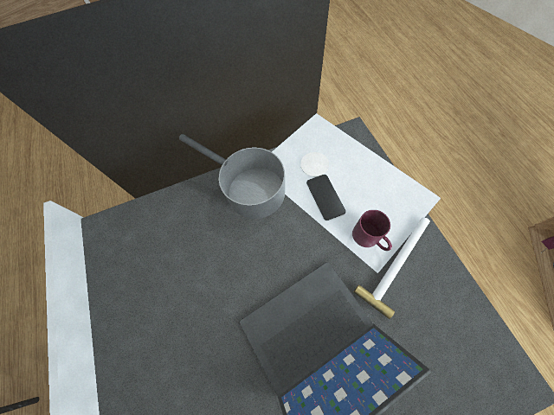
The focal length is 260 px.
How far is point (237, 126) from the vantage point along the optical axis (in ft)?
4.198

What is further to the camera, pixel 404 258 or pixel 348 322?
pixel 404 258

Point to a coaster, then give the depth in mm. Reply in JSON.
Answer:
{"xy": [314, 164], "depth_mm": 921}

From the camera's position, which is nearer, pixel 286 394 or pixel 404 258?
pixel 286 394

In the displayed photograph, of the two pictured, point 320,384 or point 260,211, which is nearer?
point 320,384

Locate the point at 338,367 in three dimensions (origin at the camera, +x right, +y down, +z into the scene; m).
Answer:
(0.148, 0.386, 0.636)

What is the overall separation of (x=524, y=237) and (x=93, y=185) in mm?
2860

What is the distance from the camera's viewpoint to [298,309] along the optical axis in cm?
72.7

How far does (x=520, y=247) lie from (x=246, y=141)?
1726 mm

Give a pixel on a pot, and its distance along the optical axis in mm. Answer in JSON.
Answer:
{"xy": [248, 179], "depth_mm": 912}

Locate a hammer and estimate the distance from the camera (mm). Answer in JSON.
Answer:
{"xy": [391, 272], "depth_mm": 739}

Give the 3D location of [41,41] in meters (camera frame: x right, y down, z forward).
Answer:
(-0.645, -0.453, 0.719)

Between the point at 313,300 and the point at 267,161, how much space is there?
0.456m

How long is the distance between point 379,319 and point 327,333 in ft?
0.489

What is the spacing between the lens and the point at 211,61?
3.119 ft

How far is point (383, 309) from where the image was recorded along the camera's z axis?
27.63 inches

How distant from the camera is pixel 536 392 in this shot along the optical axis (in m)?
0.633

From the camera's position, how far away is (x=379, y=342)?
0.638 m

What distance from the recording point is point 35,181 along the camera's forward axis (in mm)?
1951

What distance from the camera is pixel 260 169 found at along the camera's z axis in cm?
92.5

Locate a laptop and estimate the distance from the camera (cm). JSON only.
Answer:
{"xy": [328, 351], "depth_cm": 68.1}
